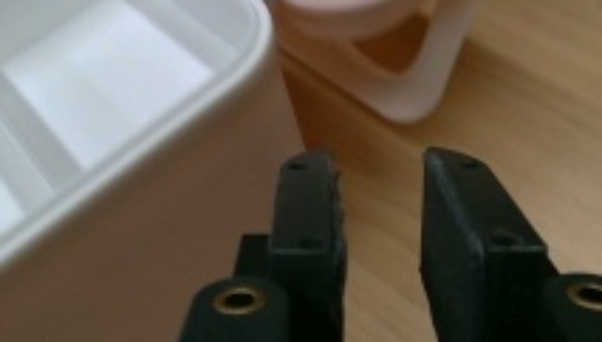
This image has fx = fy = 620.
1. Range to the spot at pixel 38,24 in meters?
0.234m.
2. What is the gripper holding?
The gripper isn't holding anything; its jaws are open and empty.
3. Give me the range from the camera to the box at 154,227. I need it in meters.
0.175m.
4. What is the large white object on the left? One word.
Container
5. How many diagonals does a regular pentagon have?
Five diagonals
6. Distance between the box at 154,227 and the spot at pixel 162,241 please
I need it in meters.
0.008m.
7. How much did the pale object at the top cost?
I can't tell its price from the photo.
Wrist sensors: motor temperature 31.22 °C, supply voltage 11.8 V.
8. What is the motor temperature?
The motor temperature is 31.22 °C.
